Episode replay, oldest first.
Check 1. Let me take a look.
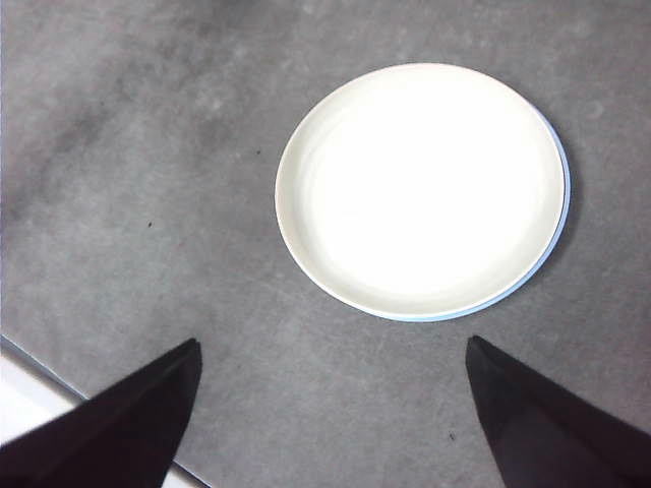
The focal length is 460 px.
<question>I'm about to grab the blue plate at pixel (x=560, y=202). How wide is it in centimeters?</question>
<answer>Approximately 21.7cm</answer>
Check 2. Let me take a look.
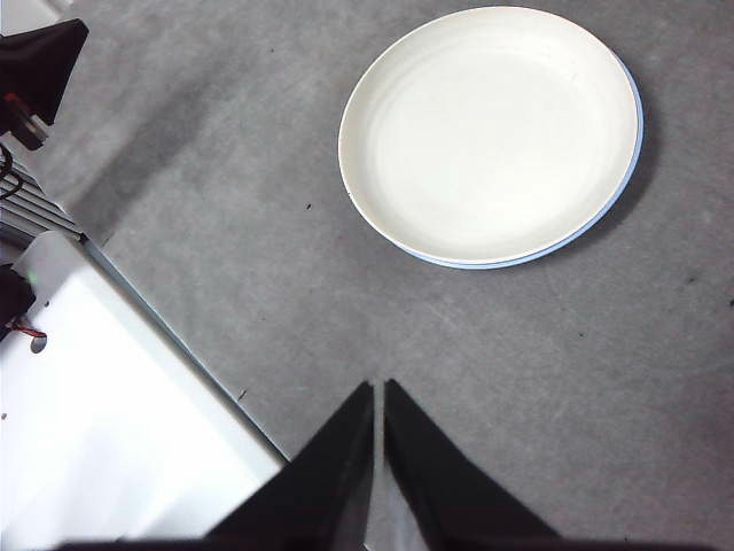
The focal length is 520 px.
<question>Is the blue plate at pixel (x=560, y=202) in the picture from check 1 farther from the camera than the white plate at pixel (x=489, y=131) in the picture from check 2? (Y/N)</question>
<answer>N</answer>
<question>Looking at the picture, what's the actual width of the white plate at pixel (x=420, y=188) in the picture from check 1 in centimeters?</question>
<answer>Approximately 21.7cm</answer>
